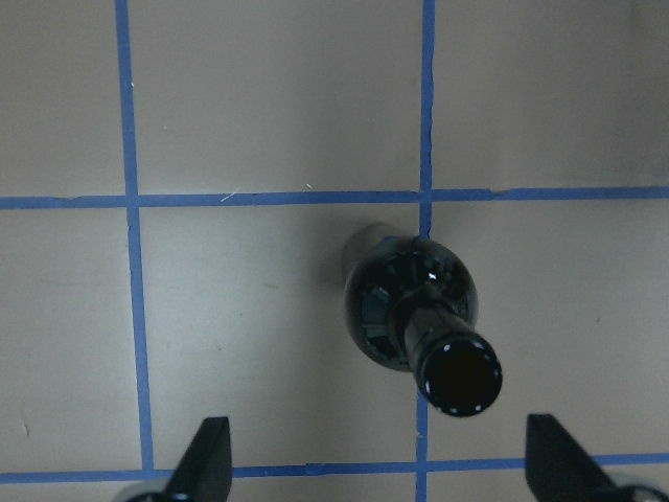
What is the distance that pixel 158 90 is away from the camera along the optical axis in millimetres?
385

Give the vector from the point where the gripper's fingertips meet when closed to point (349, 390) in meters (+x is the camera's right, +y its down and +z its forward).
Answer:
(-0.003, 0.064, 0.260)

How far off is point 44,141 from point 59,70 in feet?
0.188

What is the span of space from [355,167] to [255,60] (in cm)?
11.6

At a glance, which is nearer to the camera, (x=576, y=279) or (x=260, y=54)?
(x=260, y=54)

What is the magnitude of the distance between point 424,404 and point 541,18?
0.334 metres

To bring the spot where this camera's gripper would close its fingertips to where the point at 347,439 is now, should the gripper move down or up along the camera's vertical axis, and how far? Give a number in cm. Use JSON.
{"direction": "down", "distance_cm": 10.9}

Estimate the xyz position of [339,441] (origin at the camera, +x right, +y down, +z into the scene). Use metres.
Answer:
(0.000, 0.169, 0.425)

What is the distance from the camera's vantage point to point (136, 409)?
0.417 metres

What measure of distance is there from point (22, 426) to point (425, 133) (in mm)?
425

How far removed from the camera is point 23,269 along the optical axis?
0.399 m

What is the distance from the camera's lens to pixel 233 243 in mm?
401

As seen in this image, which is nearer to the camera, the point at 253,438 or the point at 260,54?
the point at 260,54

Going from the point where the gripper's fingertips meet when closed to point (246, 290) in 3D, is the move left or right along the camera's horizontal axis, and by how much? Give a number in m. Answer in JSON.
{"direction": "left", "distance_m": 0.090}

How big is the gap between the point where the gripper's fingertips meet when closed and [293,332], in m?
0.257

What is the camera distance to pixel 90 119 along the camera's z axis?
38.6 cm

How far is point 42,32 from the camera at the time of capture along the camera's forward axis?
37.7cm

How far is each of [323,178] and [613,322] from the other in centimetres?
28.0

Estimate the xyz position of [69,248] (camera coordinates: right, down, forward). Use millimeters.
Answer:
(-222, -1, 398)

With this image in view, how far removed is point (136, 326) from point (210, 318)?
63mm

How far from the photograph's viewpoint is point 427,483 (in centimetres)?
43.3

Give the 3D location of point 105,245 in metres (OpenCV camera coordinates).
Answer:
(-0.193, -0.004, 0.399)

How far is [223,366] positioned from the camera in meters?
0.414

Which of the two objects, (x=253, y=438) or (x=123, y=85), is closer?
(x=123, y=85)

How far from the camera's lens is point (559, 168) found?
1.317 ft
